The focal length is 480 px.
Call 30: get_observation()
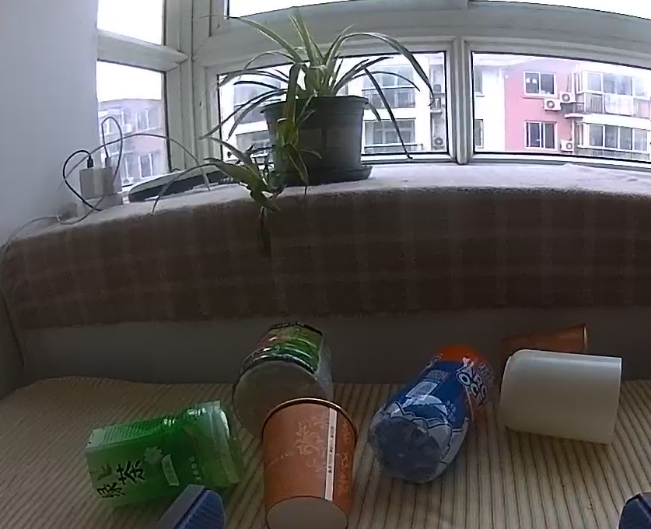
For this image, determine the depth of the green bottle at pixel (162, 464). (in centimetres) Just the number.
31.3
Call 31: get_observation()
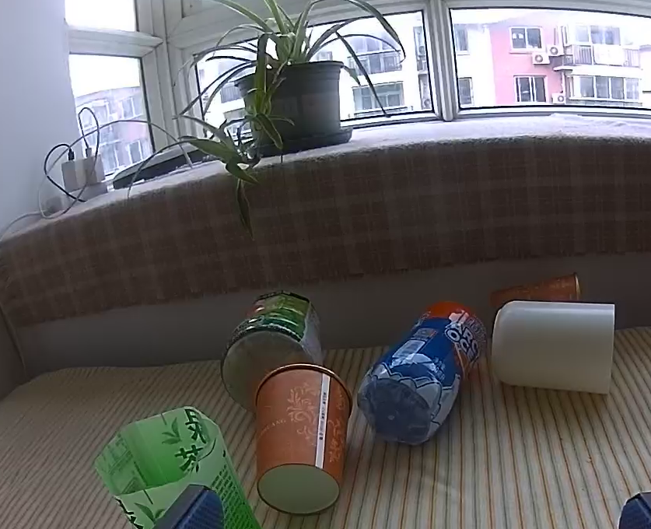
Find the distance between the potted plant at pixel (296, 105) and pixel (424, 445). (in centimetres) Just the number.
45.5
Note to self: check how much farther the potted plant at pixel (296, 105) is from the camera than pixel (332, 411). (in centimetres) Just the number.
29.8
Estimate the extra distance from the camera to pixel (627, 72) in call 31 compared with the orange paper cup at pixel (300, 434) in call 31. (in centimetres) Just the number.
79.6
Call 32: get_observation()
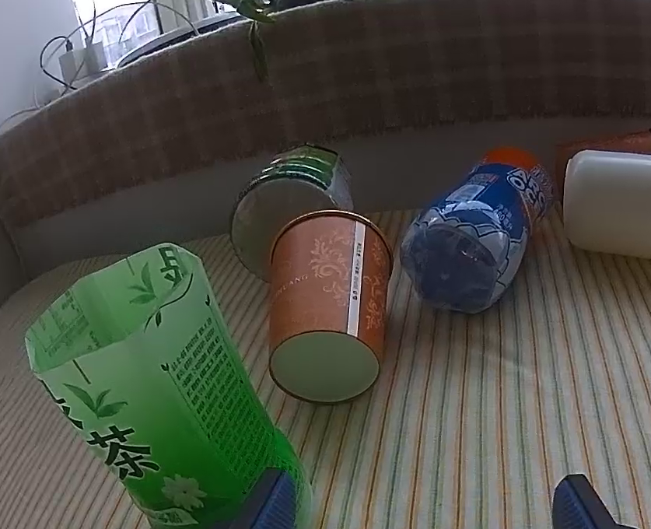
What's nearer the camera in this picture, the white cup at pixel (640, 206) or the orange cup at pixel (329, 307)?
orange cup
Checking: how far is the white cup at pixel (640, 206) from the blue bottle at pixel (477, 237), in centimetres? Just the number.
11.5
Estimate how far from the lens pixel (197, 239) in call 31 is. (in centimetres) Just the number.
53.7
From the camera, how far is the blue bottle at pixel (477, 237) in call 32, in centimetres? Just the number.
23.6
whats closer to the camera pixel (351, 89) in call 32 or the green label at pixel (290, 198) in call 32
green label at pixel (290, 198) in call 32
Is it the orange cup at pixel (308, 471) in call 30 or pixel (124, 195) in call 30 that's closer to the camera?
orange cup at pixel (308, 471) in call 30
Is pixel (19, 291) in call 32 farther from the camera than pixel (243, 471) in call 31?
yes
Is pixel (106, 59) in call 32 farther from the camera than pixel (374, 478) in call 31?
yes
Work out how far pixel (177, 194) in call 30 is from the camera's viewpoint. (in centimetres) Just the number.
79.1
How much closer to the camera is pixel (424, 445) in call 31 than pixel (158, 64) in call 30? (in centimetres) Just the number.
82.4
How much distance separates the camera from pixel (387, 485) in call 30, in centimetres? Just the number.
32.2
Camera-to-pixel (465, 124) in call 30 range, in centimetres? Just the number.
118.0
